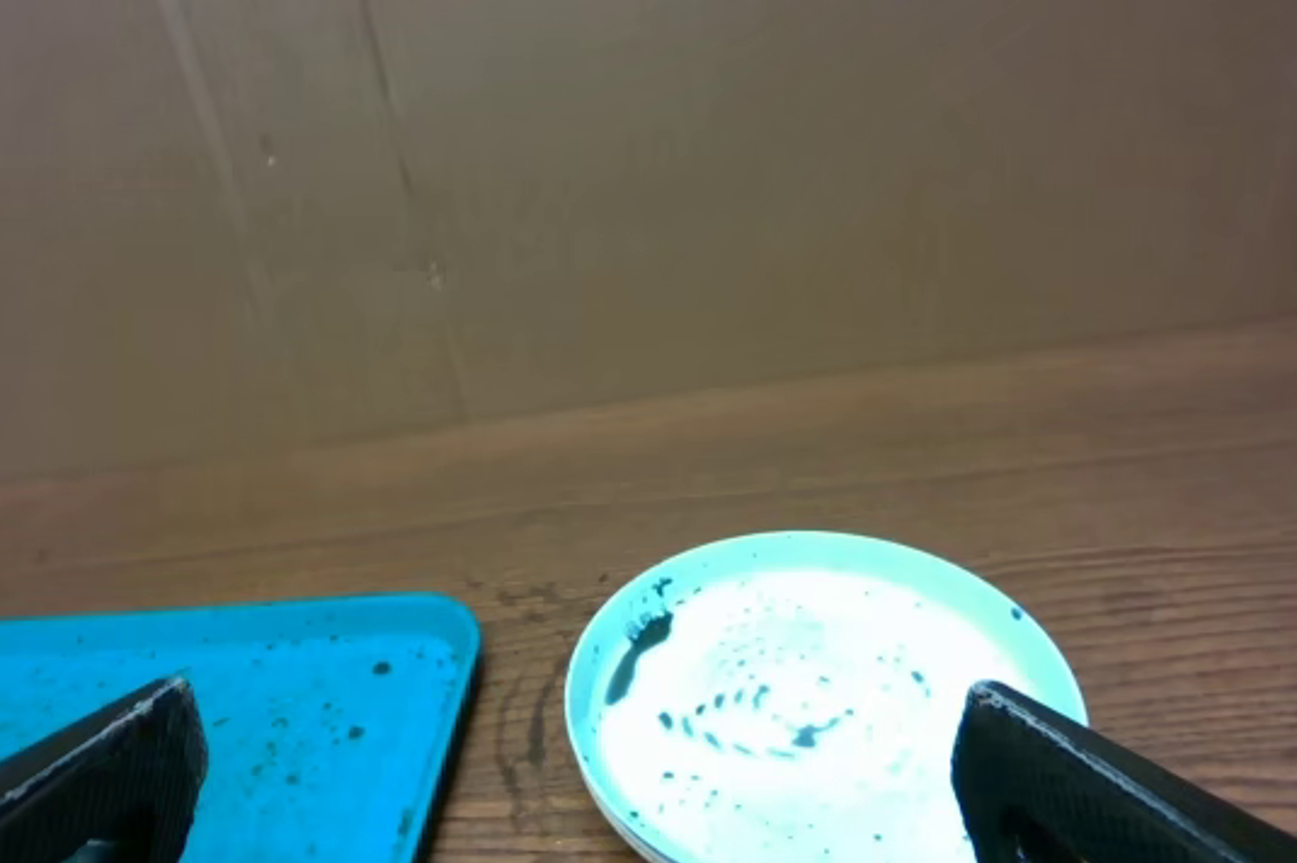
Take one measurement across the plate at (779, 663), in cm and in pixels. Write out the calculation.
Actual span ≈ 18.1 cm
Edges: (565, 698), (1082, 704)
Span in pixels = √((1082 − 565)² + (704 − 698)²) = 517 px
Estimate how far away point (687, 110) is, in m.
0.538
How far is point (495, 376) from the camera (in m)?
0.636
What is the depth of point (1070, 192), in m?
0.542
